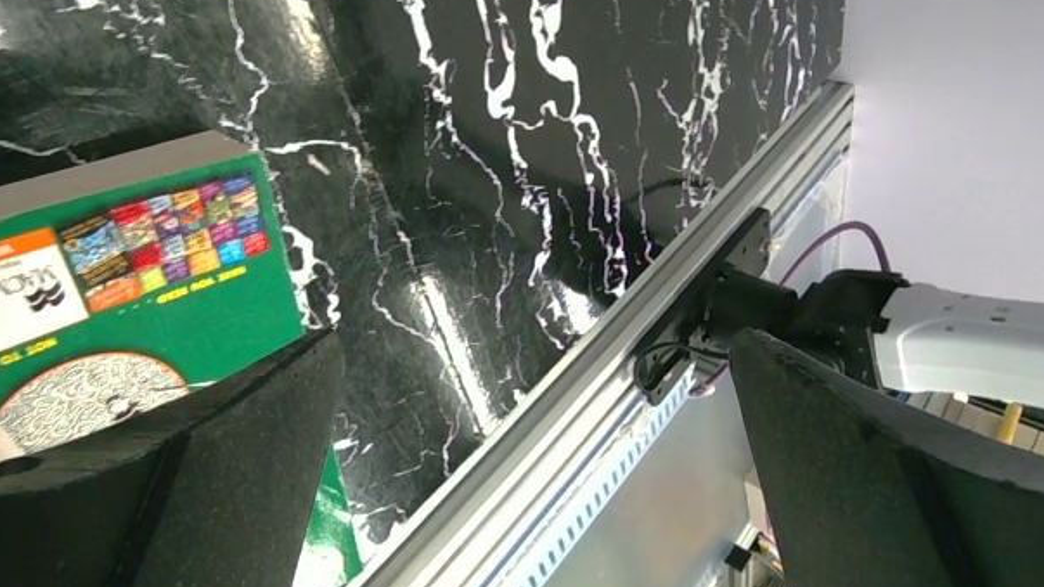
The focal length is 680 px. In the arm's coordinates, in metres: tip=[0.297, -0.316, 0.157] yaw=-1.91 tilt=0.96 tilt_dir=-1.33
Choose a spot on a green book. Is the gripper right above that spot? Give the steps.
Green book: at (142, 277)
Spot straight below the gripper: (271, 226)
Error right in the image ≈ -0.039 m
Error up in the image ≈ -0.006 m
Image right, in the arm's axes = (cos(yaw), sin(yaw)) = (cos(-1.91), sin(-1.91)) = (-0.333, -0.943)
Image up, in the arm's axes = (-sin(yaw), cos(yaw)) = (0.943, -0.333)
Move = error right × image right + error up × image up = -0.039 × (-0.333, -0.943) + (-0.006) × (0.943, -0.333) = (0.007, 0.039) m
Goal = tip + move = (0.297, -0.316) + (0.007, 0.039) = (0.304, -0.277) m
Distance to move = √(0.007² + 0.039²) = 0.040 m
Lined up (within 0.02 m)? 0.040 ≥ 0.02, so no
